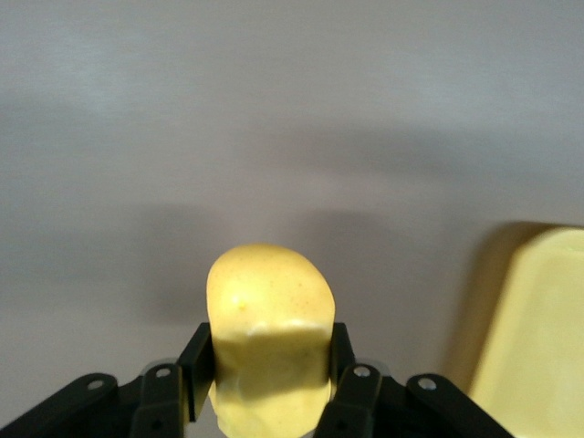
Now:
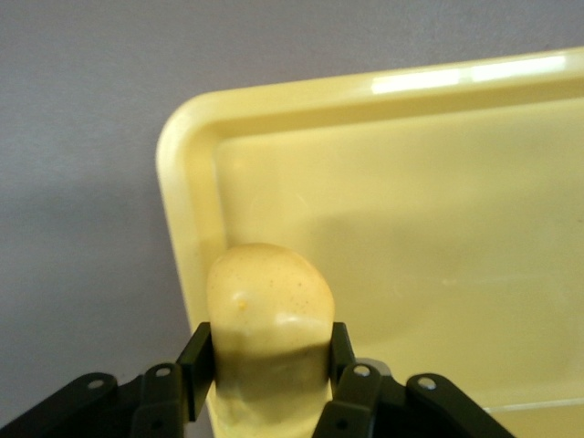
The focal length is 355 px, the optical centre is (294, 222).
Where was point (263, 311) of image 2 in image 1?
moved
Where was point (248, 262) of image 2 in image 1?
moved
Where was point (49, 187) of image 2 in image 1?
[407, 258]
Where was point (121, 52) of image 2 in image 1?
[514, 173]
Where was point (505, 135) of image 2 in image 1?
out of view
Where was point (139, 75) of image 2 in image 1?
[518, 192]
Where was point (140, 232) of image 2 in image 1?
[455, 303]
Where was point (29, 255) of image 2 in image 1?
[363, 306]
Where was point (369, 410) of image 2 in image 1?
on the gripper
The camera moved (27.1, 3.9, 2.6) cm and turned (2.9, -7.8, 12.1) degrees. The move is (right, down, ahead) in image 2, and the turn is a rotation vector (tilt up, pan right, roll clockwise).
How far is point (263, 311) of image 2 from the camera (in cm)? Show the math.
In image 1: it moved, so can't triangulate
Estimated depth ≈ 12.7 cm
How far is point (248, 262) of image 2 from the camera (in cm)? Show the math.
In image 1: it moved, so can't triangulate
Estimated depth ≈ 13.9 cm
